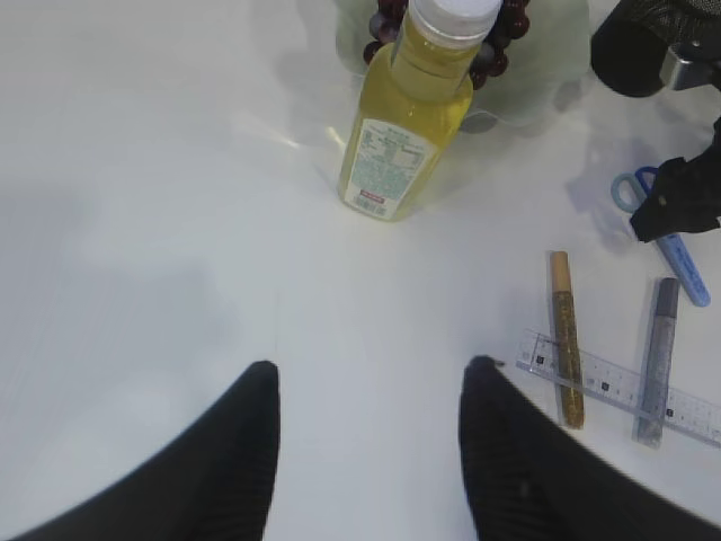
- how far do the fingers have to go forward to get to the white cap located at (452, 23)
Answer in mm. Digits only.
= 166
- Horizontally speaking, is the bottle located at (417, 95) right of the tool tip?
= Yes
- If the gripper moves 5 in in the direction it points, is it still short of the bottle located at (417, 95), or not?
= Yes
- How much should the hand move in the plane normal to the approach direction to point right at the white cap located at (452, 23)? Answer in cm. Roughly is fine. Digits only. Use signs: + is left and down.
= [-4, -8]
